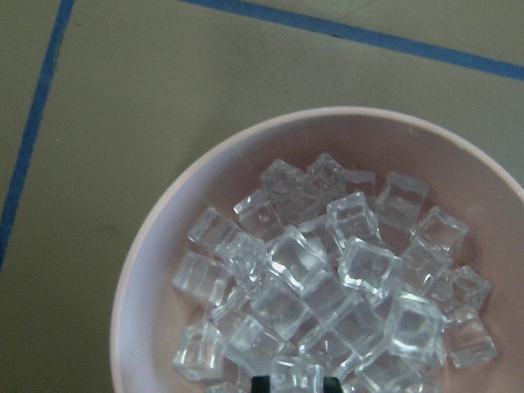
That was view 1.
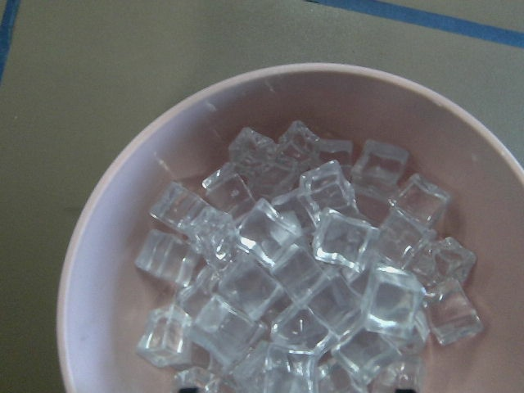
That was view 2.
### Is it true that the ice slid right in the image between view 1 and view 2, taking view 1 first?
Yes

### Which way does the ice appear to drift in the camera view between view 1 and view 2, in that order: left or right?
Right

